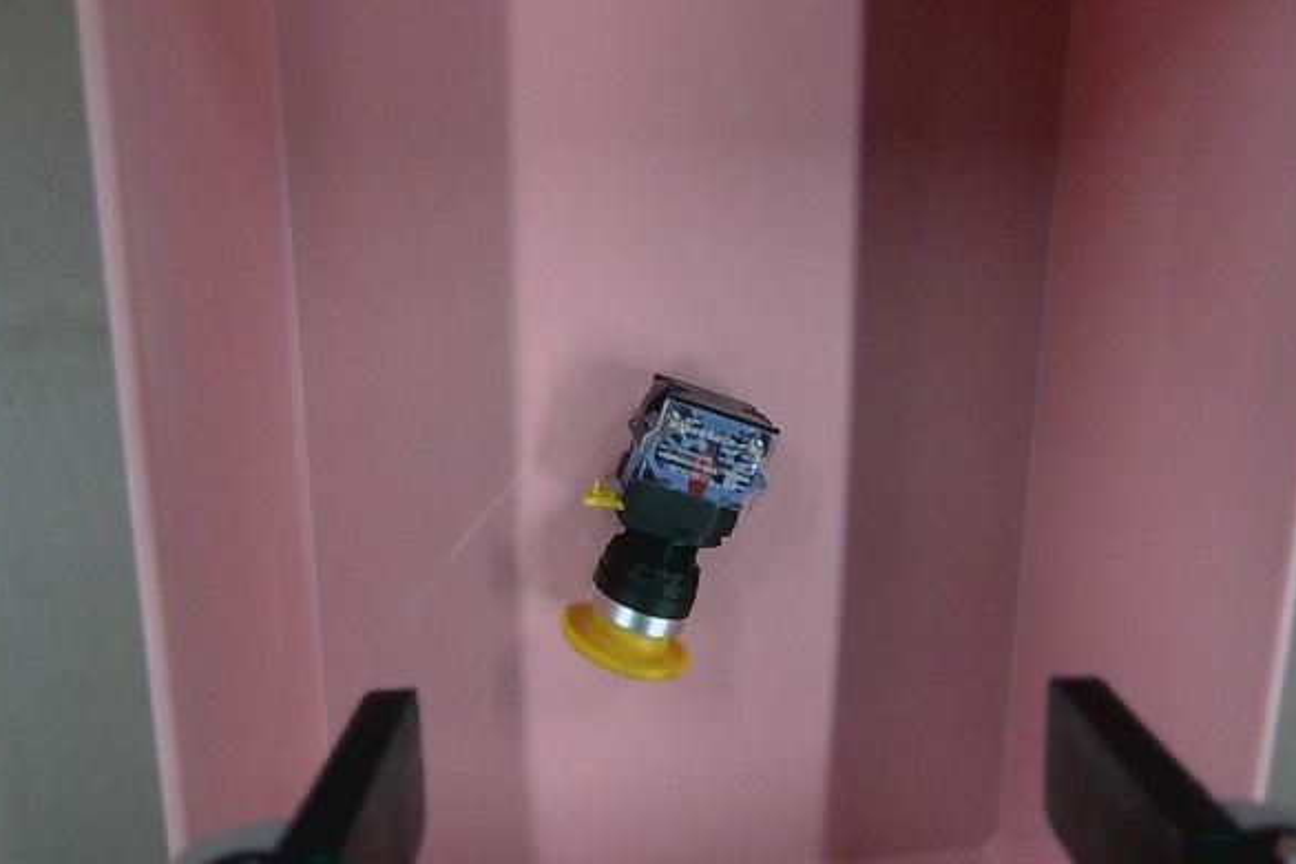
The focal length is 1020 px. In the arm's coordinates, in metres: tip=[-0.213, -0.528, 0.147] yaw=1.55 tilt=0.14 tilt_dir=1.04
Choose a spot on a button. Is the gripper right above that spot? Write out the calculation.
Button: pixel (673, 520)
Going straight down, the gripper lands at: (643, 485)
Error right in the picture ≈ 0.008 m
Error up in the picture ≈ -0.010 m
Picture right, in the arm's axes = (cos(yaw), sin(yaw)) = (cos(1.55), sin(1.55)) = (0.021, 1.000)
Picture up, in the arm's axes = (-sin(yaw), cos(yaw)) = (-1.000, 0.021)
Move = error right · picture right + error up · picture up = 0.008 · (0.021, 1.000) + (-0.010) · (-1.000, 0.021) = (0.010, 0.008) m
Goal = tip + move = (-0.213, -0.528) + (0.010, 0.008) = (-0.203, -0.520) m
Length of the move = √(0.010² + 0.008²) = 0.013 m
Lined up (within 0.02 m)? 0.013 < 0.02, so yes
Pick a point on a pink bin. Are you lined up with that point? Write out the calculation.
Pink bin: pixel (206, 359)
Going straight down, the gripper lands at: (643, 485)
Error right in the picture ≈ -0.097 m
Error up in the picture ≈ 0.045 m
Picture right, in the arm's axes = (cos(yaw), sin(yaw)) = (cos(1.55), sin(1.55)) = (0.021, 1.000)
Picture up, in the arm's axes = (-sin(yaw), cos(yaw)) = (-1.000, 0.021)
Move = error right · picture right + error up · picture up = -0.097 · (0.021, 1.000) + 0.045 · (-1.000, 0.021) = (-0.047, -0.096) m
Goal = tip + move = (-0.213, -0.528) + (-0.047, -0.096) = (-0.260, -0.624) m
Length of the move = √((-0.047)² + (-0.096)²) = 0.107 m
Lined up (within 0.02 m)? 0.107 ≥ 0.02, so no
